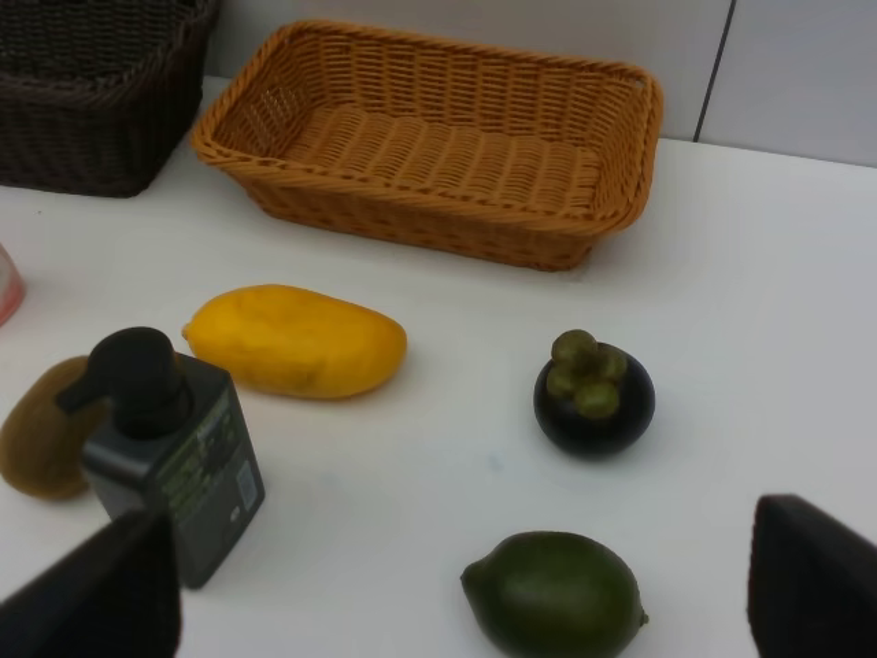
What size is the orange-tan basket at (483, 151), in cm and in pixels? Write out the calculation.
Physical size ≈ 30.0 cm
Edge pixels: (207, 112), (651, 176)
Size in the image = √((651 - 207)² + (176 - 112)²) = 449 px
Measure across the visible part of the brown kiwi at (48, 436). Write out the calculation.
Physical size ≈ 7.2 cm
Edge pixels: (33, 495), (69, 360)
Size in the image = √((69 - 33)² + (495 - 360)²) = 140 px
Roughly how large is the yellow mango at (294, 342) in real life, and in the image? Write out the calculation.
Physical size ≈ 11.7 cm
Edge pixels: (193, 318), (396, 368)
Size in the image = √((396 - 193)² + (368 - 318)²) = 209 px
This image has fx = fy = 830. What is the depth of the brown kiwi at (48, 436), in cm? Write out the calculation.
Depth = focal length · physical size / size in the image = 830 · 7.2 / 140 = 42.7 cm
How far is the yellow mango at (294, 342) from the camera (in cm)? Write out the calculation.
Depth = focal length · physical size / size in the image = 830 · 11.7 / 209 = 46.5 cm
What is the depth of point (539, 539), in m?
0.37
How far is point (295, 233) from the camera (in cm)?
59.3
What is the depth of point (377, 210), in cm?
55.0
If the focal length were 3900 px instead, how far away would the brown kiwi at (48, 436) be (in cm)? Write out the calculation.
Depth = focal length · physical size / size in the image = 3900 · 7.2 / 140 = 200.6 cm
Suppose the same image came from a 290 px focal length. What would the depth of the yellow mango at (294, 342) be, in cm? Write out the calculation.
Depth = focal length · physical size / size in the image = 290 · 11.7 / 209 = 16.2 cm
